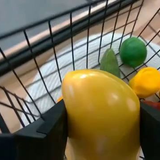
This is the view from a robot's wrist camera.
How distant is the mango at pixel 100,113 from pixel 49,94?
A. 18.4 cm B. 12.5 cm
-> A
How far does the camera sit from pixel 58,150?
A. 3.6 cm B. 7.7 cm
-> B
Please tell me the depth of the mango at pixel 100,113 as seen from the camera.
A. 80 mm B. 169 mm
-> A
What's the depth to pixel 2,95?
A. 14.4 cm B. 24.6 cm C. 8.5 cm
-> B
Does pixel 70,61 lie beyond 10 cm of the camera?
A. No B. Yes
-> B
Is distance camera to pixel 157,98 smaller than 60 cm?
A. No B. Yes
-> B
